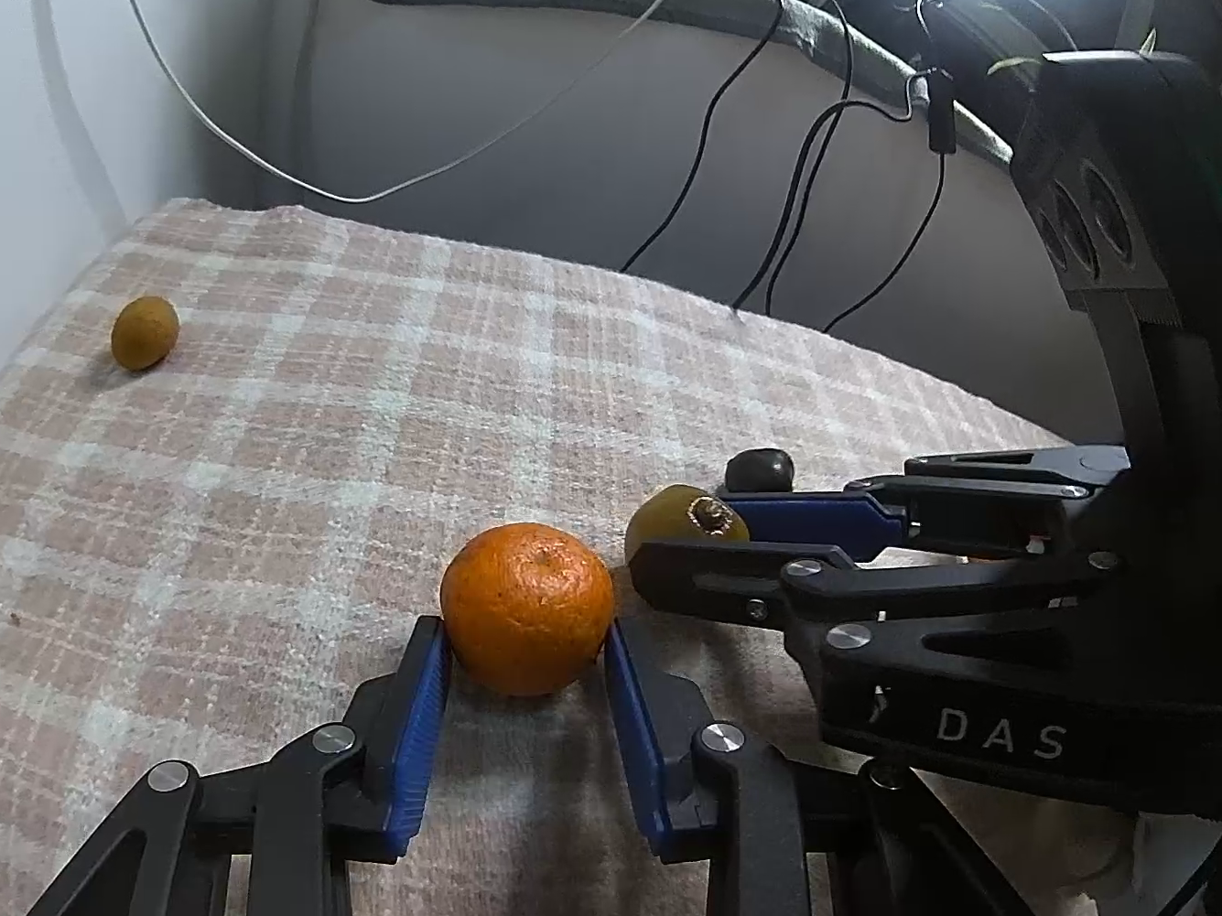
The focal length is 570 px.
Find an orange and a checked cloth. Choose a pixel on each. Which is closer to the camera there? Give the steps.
Orange: at (528, 608), depth ≈ 10.8 cm
Checked cloth: at (265, 521), depth ≈ 14.1 cm
Depths: 10.8 < 14.1
Closer: orange
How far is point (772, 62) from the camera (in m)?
0.277
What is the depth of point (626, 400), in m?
0.207
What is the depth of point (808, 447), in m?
0.222
